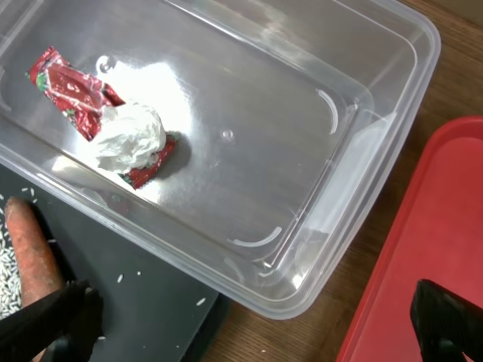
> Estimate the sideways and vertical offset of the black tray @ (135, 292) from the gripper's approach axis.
left: 93 mm; down: 116 mm
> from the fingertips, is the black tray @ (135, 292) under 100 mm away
no
